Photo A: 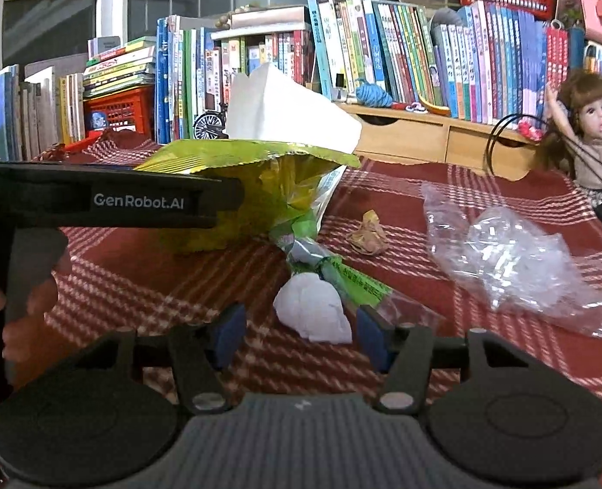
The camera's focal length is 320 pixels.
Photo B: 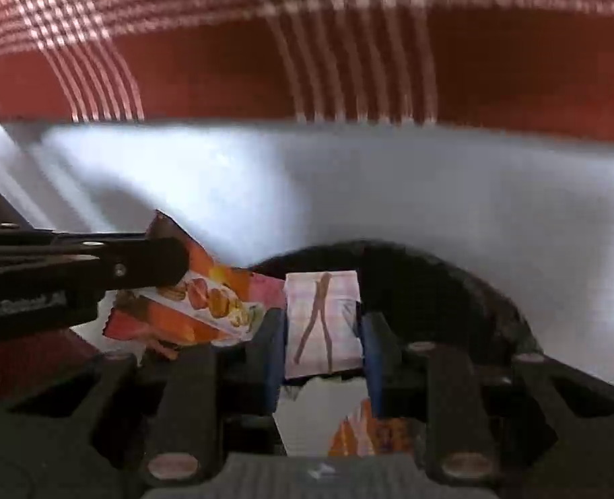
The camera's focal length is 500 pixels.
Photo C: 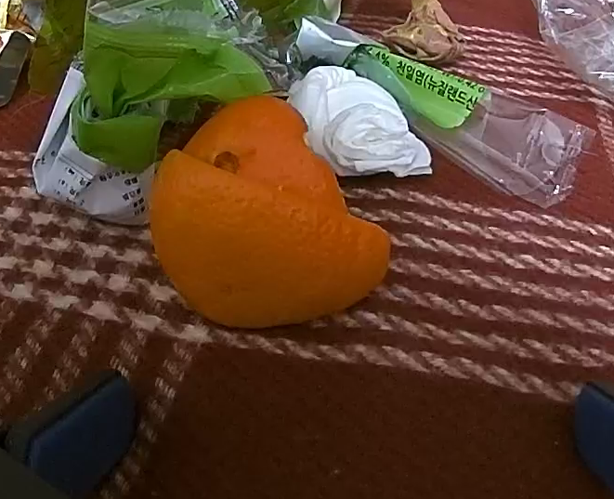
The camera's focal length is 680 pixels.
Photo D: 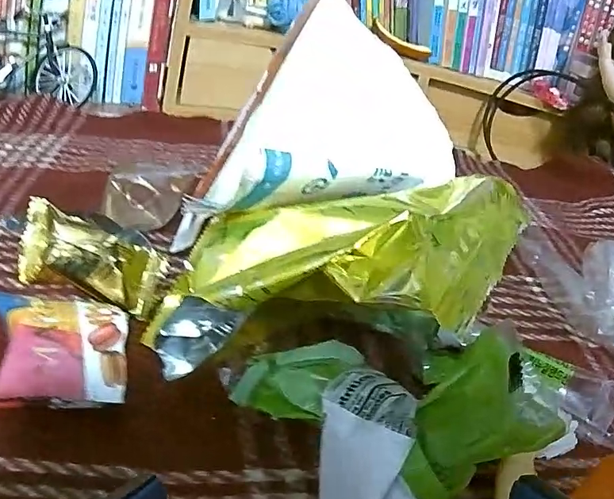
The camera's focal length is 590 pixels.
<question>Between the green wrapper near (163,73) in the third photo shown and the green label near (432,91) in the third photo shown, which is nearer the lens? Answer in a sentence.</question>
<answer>That would be the green wrapper.</answer>
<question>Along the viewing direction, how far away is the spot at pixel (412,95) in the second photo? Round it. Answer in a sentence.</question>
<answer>The spot at pixel (412,95) in the second photo sits about 0.25 m away.</answer>
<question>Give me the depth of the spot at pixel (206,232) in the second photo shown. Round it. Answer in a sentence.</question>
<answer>It's 0.60 m away.</answer>
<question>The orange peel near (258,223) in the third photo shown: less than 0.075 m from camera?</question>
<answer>No.</answer>
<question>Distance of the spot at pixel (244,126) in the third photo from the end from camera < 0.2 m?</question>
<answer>No.</answer>
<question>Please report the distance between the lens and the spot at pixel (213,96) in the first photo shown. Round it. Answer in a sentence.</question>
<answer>It's 0.62 m away.</answer>
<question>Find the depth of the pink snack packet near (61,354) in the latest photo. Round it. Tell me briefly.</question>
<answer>Depth: 0.19 m.</answer>
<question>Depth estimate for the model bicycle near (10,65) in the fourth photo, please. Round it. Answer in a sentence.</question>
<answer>Its depth is about 0.51 m.</answer>
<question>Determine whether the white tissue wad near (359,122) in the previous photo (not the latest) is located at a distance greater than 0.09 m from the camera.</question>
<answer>Yes.</answer>
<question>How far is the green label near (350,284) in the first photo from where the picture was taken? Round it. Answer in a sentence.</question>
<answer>That's 0.20 m.</answer>
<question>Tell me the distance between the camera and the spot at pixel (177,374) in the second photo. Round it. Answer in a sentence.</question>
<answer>The spot at pixel (177,374) in the second photo sits about 0.08 m away.</answer>
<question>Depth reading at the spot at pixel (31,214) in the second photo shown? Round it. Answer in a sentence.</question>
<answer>It's roughly 0.85 m from the lens.</answer>
